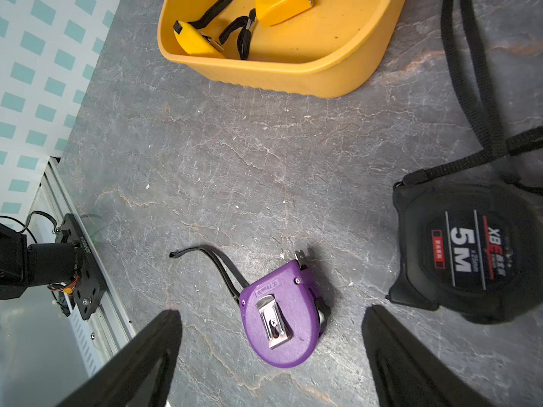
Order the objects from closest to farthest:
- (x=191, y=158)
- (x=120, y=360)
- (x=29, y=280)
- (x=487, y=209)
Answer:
(x=120, y=360) → (x=487, y=209) → (x=191, y=158) → (x=29, y=280)

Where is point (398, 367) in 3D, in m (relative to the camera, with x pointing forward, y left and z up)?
(0.075, -0.041, -0.049)

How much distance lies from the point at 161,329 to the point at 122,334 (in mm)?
329

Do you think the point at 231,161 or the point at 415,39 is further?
the point at 231,161

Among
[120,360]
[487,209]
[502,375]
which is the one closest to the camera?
[120,360]

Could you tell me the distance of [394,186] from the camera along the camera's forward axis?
17.1 cm

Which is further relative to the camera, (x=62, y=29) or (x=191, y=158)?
(x=62, y=29)

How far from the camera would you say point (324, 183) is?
205 millimetres

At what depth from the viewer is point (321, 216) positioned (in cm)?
20.3

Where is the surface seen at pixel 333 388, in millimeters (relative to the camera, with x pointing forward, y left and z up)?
(185, -50, -137)

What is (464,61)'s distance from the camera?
0.162m

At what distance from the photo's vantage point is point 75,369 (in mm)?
377

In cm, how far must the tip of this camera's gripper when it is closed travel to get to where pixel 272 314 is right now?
9.5

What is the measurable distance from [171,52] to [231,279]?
0.236 m

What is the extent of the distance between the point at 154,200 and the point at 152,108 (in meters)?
0.142

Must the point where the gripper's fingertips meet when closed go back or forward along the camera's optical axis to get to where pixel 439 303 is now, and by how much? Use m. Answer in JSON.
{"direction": "forward", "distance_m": 0.029}

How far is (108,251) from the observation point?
1.226 feet

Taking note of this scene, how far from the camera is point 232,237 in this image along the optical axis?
0.250m

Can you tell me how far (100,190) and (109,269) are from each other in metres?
0.137

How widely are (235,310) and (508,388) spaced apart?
0.204 metres

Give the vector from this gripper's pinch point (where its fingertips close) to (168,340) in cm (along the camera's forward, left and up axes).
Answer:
(-0.8, 4.0, -0.1)

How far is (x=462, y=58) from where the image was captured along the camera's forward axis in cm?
16.3

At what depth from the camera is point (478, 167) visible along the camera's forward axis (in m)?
0.154

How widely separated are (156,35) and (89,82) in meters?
0.290

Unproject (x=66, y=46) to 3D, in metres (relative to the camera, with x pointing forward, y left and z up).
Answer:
(0.476, 0.439, 0.312)

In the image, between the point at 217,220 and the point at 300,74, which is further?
the point at 217,220

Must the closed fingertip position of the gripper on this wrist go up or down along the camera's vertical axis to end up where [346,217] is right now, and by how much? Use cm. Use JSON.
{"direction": "up", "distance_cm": 3.8}
